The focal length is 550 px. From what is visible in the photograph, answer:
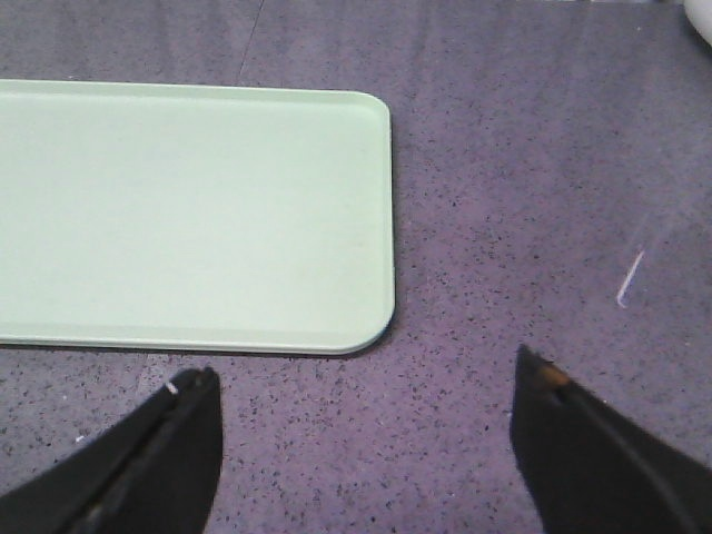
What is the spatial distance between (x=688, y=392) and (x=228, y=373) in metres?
0.247

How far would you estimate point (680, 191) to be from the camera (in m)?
0.406

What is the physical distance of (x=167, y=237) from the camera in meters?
0.366

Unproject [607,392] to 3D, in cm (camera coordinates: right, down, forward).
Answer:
(13.6, 7.4, 29.5)

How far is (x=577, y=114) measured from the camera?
18.68 inches

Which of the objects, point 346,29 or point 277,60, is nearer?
point 277,60

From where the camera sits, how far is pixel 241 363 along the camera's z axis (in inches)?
12.02

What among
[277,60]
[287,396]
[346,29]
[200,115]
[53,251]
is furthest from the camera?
[346,29]

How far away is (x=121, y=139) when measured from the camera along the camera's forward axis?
17.16 inches

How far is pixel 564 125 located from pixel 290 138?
229mm

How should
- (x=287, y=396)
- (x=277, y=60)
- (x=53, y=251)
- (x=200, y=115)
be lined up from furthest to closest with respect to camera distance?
(x=277, y=60) → (x=200, y=115) → (x=53, y=251) → (x=287, y=396)

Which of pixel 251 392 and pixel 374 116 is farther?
pixel 374 116

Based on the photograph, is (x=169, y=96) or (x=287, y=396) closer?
(x=287, y=396)

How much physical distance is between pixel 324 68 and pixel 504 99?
0.170 metres

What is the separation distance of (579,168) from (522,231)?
0.090 meters

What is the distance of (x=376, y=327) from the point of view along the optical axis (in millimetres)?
314

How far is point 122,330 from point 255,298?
7.6 centimetres

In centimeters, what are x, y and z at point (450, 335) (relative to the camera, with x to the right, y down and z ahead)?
(5.7, 4.7, 31.9)

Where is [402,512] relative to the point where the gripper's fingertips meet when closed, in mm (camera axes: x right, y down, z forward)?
(20, 86, 137)

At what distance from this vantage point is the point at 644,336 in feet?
1.047

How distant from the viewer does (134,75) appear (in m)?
0.510

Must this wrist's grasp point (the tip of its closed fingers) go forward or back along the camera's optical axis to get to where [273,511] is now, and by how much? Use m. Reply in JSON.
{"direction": "forward", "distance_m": 0.137}

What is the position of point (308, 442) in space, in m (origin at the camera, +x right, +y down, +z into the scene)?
(-0.022, 0.094, 0.275)

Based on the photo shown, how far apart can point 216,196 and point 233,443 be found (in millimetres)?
185

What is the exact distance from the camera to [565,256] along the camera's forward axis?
0.362m

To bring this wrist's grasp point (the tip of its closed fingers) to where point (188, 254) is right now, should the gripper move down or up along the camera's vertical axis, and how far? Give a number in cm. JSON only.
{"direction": "up", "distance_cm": 3.2}

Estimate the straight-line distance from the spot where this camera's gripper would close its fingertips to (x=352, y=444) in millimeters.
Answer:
170
